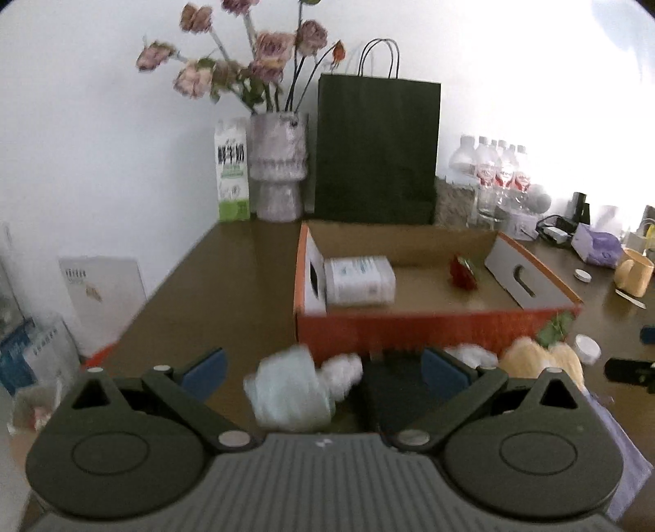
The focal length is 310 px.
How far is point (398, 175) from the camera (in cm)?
60.5
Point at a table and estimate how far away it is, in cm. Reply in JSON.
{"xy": [229, 287], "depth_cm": 42.4}
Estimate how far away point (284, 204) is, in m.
0.653
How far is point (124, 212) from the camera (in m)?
0.768
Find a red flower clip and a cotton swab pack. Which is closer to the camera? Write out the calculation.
Red flower clip: at (463, 272), depth ~ 40.9 cm
Cotton swab pack: at (359, 280), depth ~ 36.2 cm
Compare the depths: 36.2 < 40.9
Closer: cotton swab pack
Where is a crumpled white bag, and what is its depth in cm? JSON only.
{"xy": [289, 395], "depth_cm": 19.9}
